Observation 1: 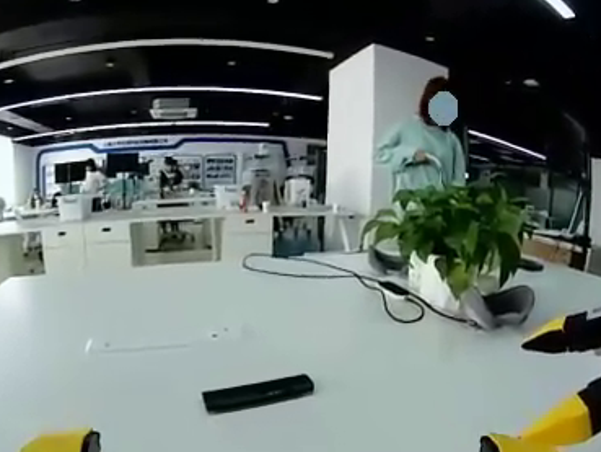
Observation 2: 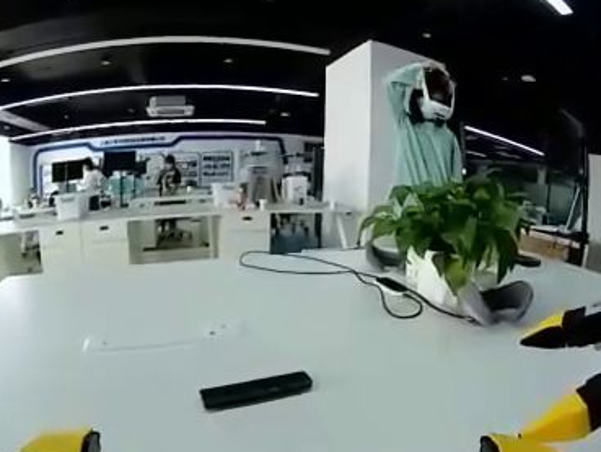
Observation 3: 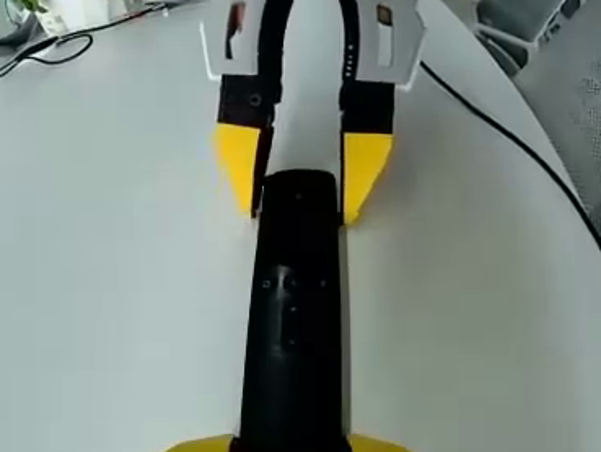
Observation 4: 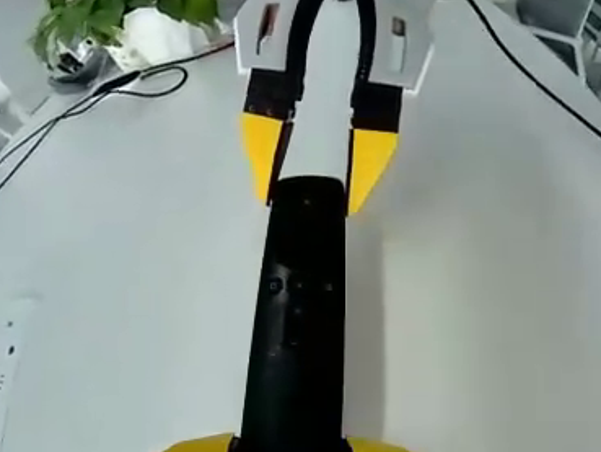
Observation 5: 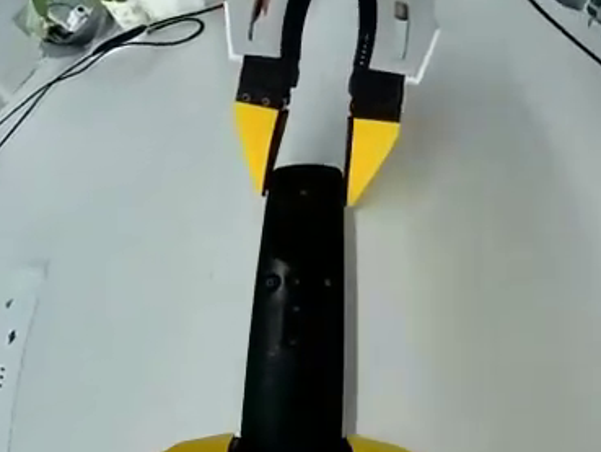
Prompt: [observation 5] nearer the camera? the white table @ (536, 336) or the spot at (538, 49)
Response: the white table @ (536, 336)

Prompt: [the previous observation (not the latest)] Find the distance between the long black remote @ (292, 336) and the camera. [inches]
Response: around 4.9 inches

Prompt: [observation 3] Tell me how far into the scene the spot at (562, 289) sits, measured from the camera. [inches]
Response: around 6.0 inches

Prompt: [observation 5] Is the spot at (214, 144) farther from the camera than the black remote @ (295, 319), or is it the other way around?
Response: the spot at (214, 144)

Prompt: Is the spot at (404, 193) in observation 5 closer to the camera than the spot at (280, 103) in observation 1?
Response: yes

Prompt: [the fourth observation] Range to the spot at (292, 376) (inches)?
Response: around 4.5 inches

